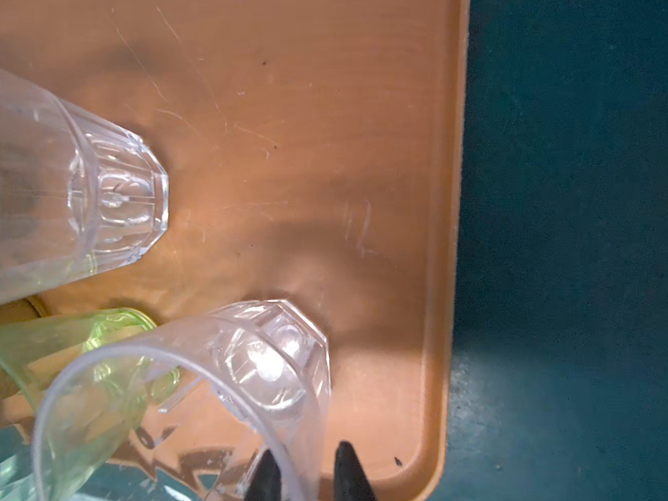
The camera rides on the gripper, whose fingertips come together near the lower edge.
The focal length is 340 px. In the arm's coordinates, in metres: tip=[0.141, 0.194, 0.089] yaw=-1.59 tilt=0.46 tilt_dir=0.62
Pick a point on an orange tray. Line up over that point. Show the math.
Orange tray: at (291, 96)
Where the gripper would land: (340, 362)
Offset right in the picture ≈ -0.023 m
Offset up in the picture ≈ 0.117 m
Picture right, in the arm's axes = (cos(yaw), sin(yaw)) = (cos(-1.59), sin(-1.59)) = (-0.019, -1.000)
Picture up, in the arm's axes = (-sin(yaw), cos(yaw)) = (1.000, -0.019)
Move = offset right * picture right + offset up * picture up = -0.023 * (-0.019, -1.000) + 0.117 * (1.000, -0.019) = (0.117, 0.021) m
Target = tip + move = (0.141, 0.194) + (0.117, 0.021) = (0.258, 0.215) m
Distance to move = sqrt(0.117^2 + 0.021^2) = 0.119 m
Lined up before the move (within 0.02 m)? 0.119 >= 0.02, so no
